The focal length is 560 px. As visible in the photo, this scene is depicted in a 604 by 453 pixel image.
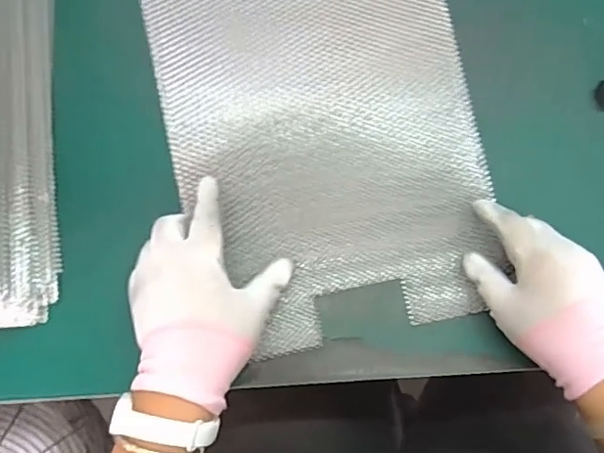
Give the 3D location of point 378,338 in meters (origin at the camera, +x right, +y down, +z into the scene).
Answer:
(0.063, 0.091, 0.444)

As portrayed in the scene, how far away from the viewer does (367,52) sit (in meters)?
0.51

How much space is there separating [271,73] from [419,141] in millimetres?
135

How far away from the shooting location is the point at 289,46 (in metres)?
0.51

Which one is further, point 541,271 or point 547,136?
point 547,136

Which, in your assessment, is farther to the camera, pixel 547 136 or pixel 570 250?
pixel 547 136

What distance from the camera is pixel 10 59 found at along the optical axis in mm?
487

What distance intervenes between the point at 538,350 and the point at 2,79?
438 millimetres

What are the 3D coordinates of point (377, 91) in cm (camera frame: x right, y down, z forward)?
(6.9, -11.3, 49.8)

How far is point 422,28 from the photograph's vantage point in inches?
19.91

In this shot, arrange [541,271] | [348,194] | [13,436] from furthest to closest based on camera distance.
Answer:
[13,436] → [348,194] → [541,271]

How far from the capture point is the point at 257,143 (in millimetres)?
490

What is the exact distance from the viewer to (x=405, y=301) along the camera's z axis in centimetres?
44.9

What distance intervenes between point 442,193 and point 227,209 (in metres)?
0.18

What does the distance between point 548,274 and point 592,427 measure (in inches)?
4.69

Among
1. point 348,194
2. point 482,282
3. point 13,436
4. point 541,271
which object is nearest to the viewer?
point 541,271

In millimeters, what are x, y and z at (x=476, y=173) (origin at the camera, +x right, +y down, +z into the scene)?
(149, -44, 464)

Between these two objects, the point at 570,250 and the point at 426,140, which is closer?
the point at 570,250

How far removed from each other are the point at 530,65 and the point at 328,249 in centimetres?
25.5

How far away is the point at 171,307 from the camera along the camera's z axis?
0.41 meters

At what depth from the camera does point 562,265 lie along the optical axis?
0.37m

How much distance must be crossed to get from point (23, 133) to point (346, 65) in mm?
255

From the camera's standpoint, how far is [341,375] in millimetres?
442
